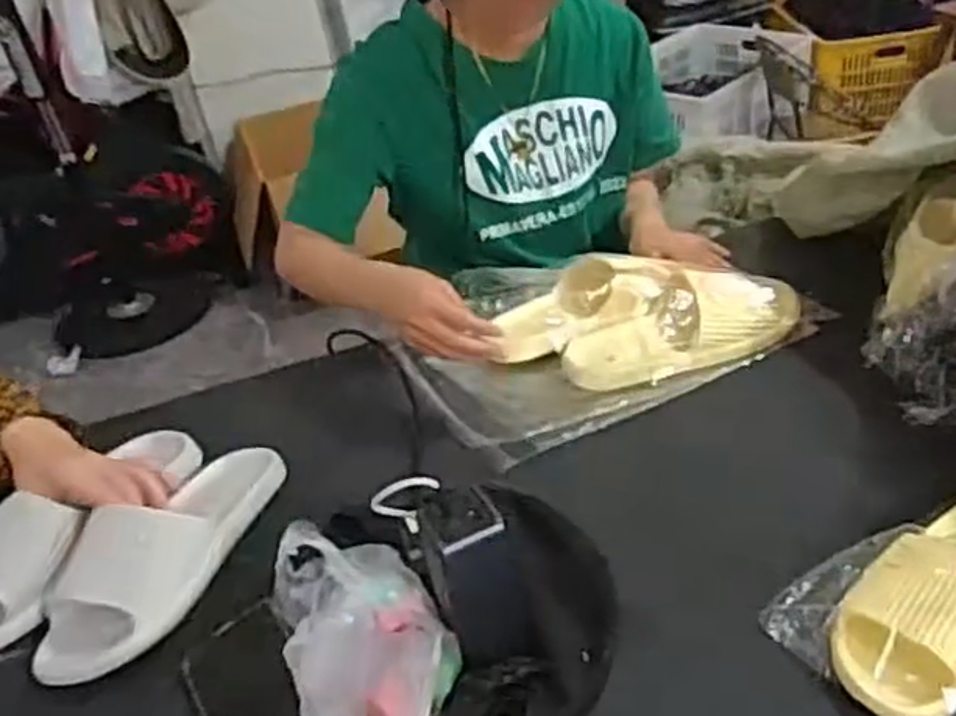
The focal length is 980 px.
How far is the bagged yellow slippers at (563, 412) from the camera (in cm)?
100.7
